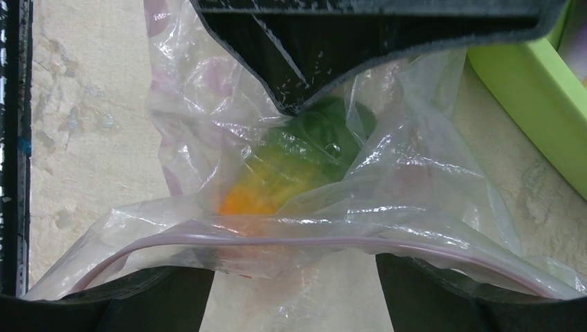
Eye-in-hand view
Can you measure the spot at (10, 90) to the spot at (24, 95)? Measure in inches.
It's about 0.3in.

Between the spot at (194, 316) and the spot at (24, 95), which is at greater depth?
I think the spot at (24, 95).

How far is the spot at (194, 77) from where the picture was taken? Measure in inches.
7.9in or so.

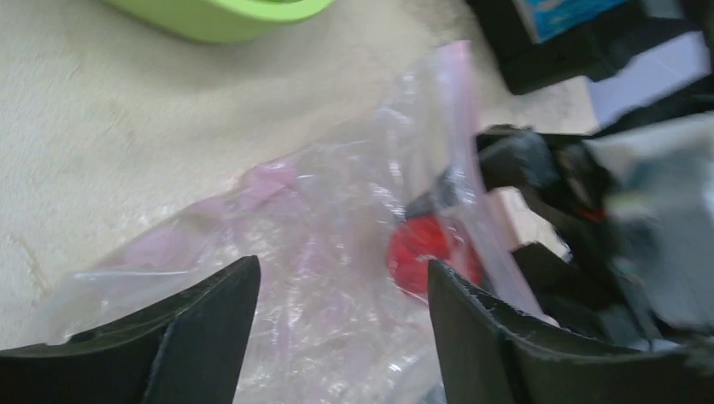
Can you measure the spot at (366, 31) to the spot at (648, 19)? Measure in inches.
It's about 9.6in.

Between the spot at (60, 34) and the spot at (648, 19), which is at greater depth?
I think the spot at (648, 19).

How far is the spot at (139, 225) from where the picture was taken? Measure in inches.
8.0in or so.

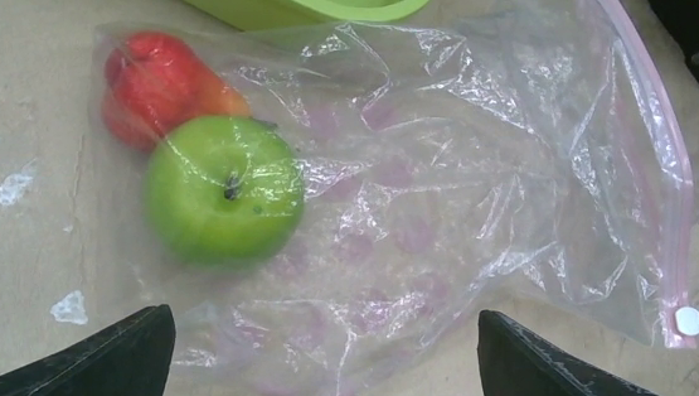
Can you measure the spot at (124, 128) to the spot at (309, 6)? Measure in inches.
It's about 4.3in.

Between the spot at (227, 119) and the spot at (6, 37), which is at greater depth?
I think the spot at (6, 37).

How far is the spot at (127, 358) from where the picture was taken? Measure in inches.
4.5in or so.

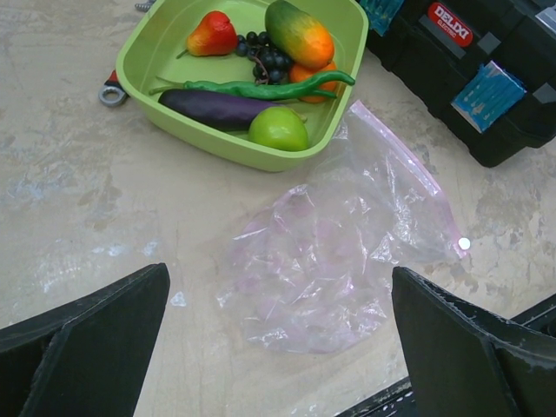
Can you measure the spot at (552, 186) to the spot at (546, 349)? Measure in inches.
It's about 27.9in.

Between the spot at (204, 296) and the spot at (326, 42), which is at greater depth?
I think the spot at (326, 42).

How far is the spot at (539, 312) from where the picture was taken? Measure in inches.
20.1in or so.

